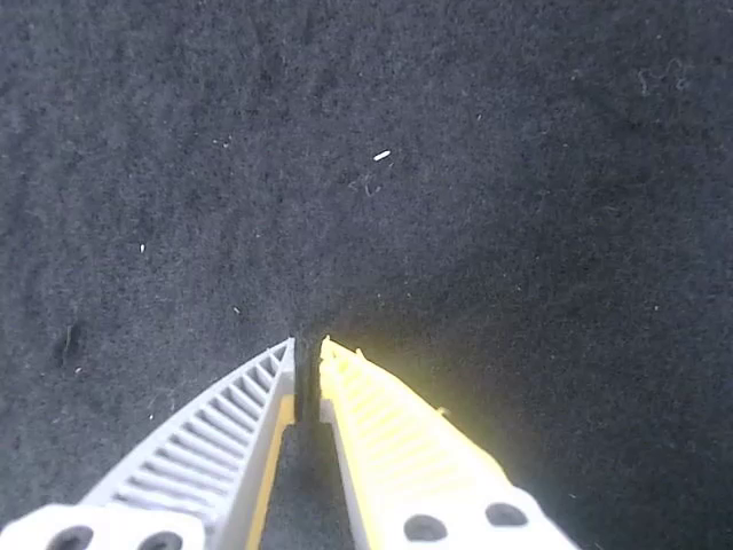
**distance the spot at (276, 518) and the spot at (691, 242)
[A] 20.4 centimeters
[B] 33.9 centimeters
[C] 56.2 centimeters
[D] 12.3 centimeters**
D

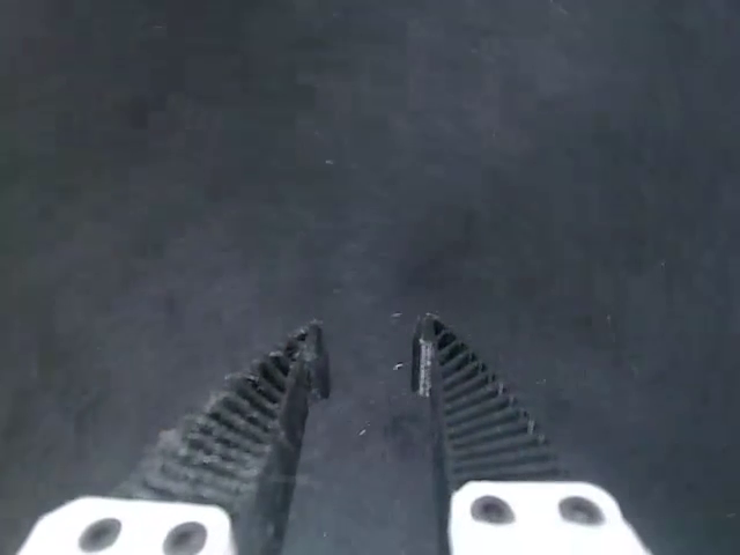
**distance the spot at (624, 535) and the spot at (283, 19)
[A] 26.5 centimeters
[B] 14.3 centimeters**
B

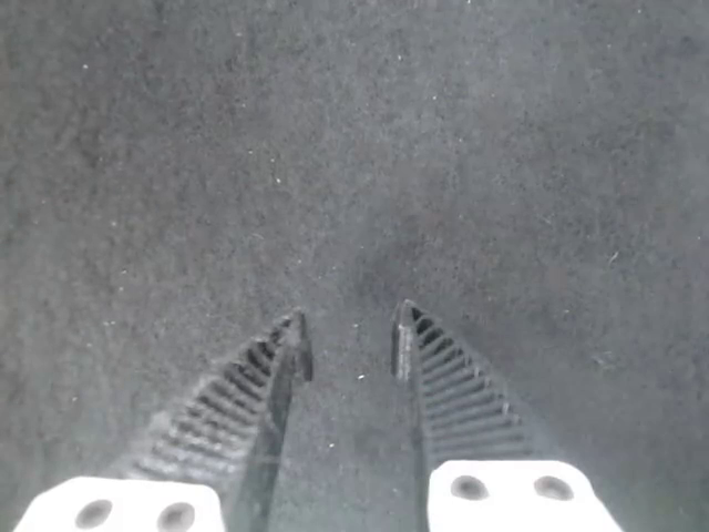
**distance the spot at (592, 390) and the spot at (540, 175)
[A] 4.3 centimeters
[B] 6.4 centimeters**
B

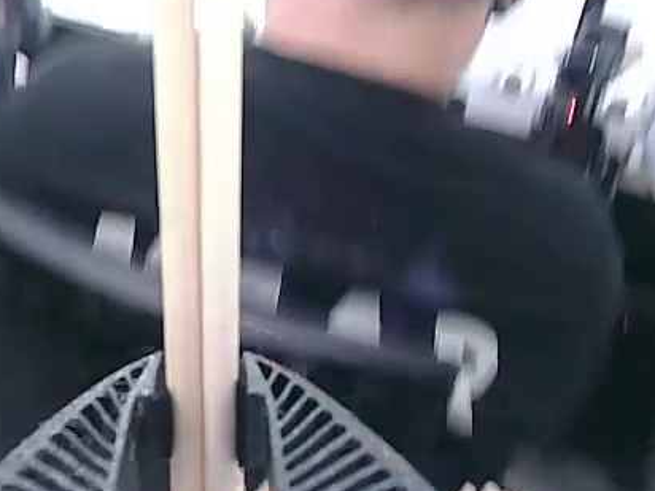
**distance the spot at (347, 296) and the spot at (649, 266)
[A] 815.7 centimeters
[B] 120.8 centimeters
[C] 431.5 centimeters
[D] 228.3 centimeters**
B

